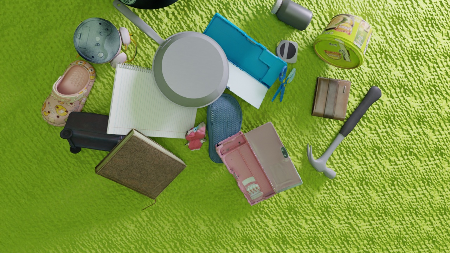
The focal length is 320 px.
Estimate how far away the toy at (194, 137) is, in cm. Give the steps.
Edge pixels: (199, 123), (199, 149)
Actual span across the line of sight ≈ 7.4 cm
Span in the image = 149 - 123 = 26 px
Distance = focal length × actual span / span in the image = 320 × 7.4 / 26 = 91.1 cm
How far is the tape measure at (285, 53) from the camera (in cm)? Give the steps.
Edge pixels: (287, 40), (287, 62)
Actual span across the line of sight ≈ 6.6 cm
Span in the image = 62 - 40 = 22 px
Distance = focal length × actual span / span in the image = 320 × 6.6 / 22 = 96.0 cm
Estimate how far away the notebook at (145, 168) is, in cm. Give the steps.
Edge pixels: (112, 149), (167, 186)
Actual span across the line of sight ≈ 18.0 cm
Span in the image = √((167 - 112)² + (186 - 149)²) = 66 px
Distance = focal length × actual span / span in the image = 320 × 18.0 / 66 = 87.3 cm
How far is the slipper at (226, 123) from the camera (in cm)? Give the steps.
Edge pixels: (224, 93), (221, 163)
Actual span across the line of sight ≈ 20.2 cm
Span in the image = √((224 - 221)² + (163 - 93)²) = 70 px
Distance = focal length × actual span / span in the image = 320 × 20.2 / 70 = 92.3 cm
